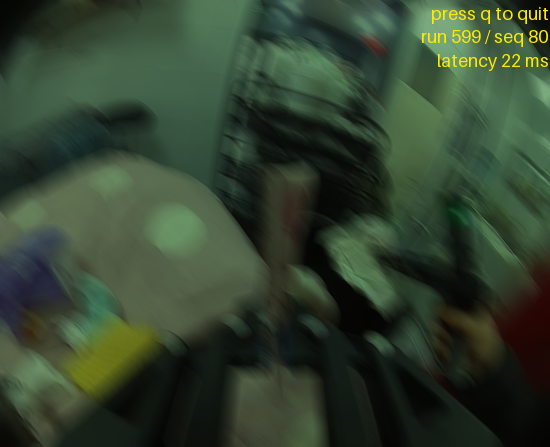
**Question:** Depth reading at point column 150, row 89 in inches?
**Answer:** It's about 32.6 in away.

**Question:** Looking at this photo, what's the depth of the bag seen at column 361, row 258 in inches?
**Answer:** About 11.3 in.

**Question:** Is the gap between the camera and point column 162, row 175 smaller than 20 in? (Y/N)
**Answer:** Y.

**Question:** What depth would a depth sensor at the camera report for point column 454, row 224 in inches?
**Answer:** Looks like 6.2 in.

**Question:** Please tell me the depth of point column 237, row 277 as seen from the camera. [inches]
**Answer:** Roughly 8.2 in.

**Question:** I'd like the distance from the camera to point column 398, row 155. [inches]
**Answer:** 58.5 in or so.

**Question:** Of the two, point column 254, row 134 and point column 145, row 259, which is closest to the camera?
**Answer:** Going with point column 145, row 259.

